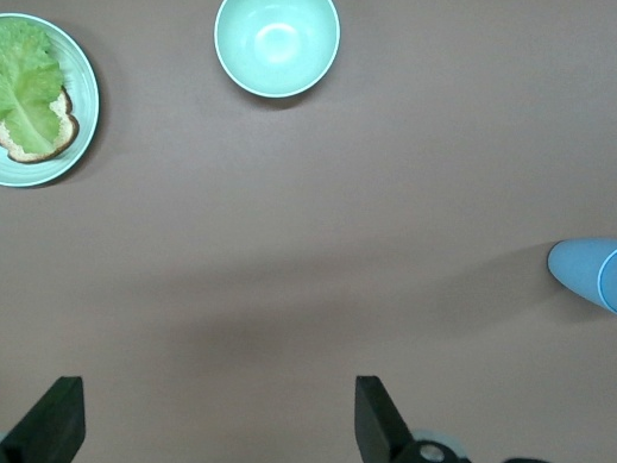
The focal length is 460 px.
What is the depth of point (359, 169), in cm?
55.4
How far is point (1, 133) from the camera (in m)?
0.533
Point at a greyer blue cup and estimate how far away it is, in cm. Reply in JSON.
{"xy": [591, 266], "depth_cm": 48.1}
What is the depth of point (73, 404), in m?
0.143
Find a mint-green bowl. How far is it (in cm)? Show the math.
Location: (276, 25)
Edges: (214, 33), (339, 33)
Size in the image = 339 - 214 = 125 px
True size ≈ 13.5 cm
Distance = focal length · true size / size in the image = 460 · 13.5 / 125 = 49.7 cm
